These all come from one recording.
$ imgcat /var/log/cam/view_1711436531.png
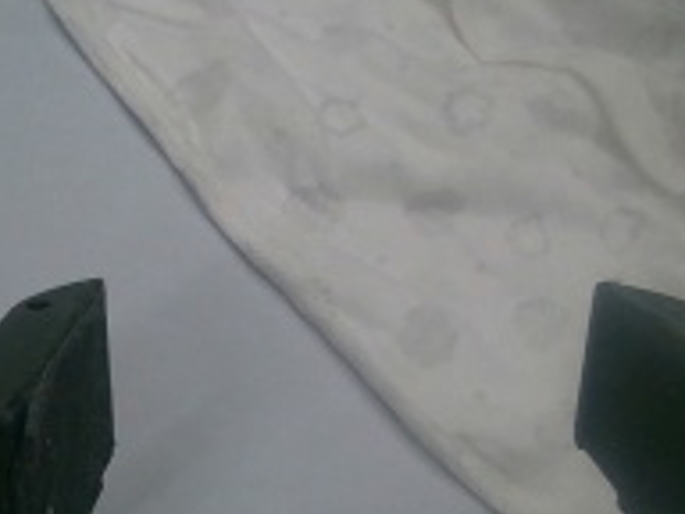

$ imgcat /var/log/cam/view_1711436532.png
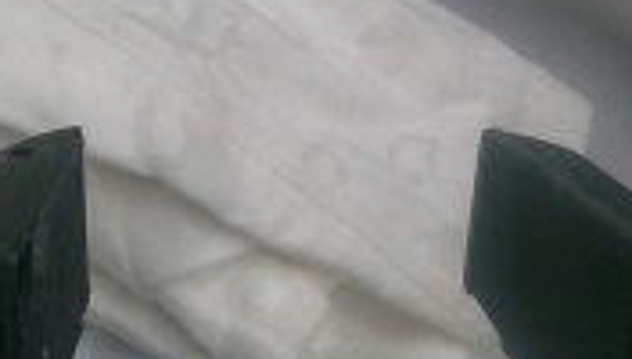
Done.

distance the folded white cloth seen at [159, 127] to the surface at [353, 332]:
6.4 centimetres
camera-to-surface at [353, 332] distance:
17.6 centimetres
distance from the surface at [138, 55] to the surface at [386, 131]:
6.7 centimetres
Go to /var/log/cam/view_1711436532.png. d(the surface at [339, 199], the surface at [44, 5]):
7.6 centimetres
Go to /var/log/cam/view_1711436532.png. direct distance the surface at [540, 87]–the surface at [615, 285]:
15.0 centimetres
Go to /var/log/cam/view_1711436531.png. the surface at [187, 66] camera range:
19.9 centimetres
